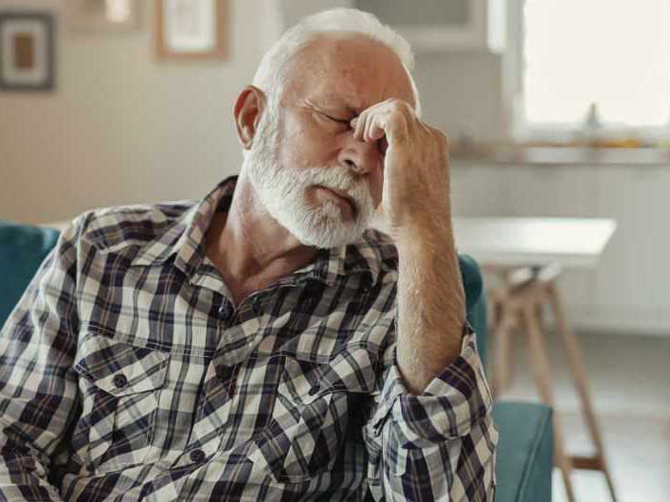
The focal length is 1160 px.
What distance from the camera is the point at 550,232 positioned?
322 cm

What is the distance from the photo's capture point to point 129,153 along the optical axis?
466 cm

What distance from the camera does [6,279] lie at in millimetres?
1639

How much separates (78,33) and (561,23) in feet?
10.1

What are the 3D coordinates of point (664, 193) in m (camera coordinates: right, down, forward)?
(1.62, -0.28, 5.71)

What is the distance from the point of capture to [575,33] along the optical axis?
21.6 ft

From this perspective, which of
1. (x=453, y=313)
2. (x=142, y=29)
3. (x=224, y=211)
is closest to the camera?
(x=453, y=313)

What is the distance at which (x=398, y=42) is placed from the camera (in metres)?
1.58

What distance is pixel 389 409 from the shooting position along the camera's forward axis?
4.41 ft

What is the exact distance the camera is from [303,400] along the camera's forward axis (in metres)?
1.43

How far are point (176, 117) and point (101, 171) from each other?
39cm

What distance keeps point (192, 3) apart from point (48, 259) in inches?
123

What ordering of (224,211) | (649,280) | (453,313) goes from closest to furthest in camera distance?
(453,313)
(224,211)
(649,280)

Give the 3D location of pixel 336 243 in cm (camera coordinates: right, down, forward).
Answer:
(0, -1, 149)

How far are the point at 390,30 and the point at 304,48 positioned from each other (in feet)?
0.49

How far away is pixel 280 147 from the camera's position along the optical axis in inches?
60.1

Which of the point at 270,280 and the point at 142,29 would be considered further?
the point at 142,29

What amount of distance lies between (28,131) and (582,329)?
3000 mm

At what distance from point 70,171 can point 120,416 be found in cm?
340

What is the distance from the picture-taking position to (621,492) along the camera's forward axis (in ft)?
11.2

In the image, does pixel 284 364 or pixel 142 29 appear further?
pixel 142 29

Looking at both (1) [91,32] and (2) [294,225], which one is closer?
(2) [294,225]

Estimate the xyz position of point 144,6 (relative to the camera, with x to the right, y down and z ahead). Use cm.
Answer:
(-76, -97, 458)
